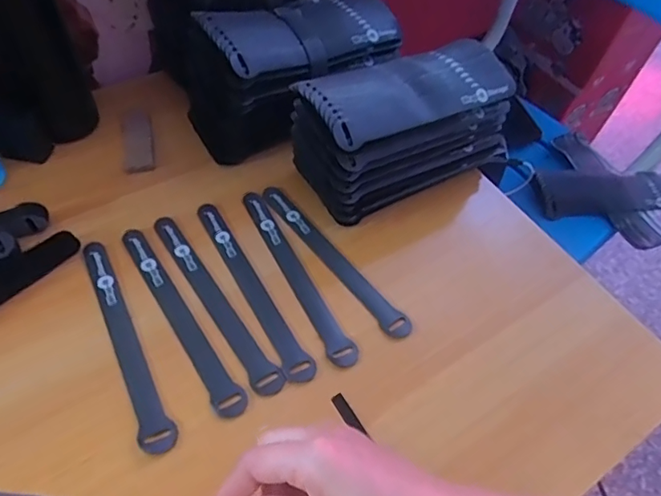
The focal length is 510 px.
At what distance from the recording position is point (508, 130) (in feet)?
2.742

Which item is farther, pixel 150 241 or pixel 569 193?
pixel 569 193

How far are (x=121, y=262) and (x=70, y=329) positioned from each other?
7.3 cm

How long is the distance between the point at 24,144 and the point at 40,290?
7.18 inches

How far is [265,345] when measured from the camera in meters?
0.426

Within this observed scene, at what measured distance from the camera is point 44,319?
0.430 meters

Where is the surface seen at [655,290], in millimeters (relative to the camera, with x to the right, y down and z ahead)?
(800, 106, 1262)

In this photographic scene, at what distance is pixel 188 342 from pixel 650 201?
0.666m

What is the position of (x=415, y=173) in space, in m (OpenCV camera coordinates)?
(0.088, -0.076, 0.529)

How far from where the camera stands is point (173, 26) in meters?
0.564

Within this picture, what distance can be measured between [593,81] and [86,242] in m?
1.194

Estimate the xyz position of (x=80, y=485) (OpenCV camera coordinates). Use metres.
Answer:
(-0.168, 0.160, 0.345)

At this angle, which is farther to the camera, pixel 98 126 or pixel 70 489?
pixel 98 126

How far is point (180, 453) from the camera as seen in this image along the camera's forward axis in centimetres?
37.0

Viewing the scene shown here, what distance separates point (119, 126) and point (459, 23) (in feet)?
2.069

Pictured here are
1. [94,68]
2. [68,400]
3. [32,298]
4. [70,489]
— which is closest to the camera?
[70,489]

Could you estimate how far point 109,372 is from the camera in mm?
405

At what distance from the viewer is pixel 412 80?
0.486 m

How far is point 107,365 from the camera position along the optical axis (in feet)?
1.339

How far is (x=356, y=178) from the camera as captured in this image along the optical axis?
0.457 metres

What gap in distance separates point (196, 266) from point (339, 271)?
13.1cm

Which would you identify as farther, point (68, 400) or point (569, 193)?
point (569, 193)

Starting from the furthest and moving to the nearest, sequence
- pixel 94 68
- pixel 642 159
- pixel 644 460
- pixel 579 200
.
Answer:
1. pixel 644 460
2. pixel 642 159
3. pixel 579 200
4. pixel 94 68
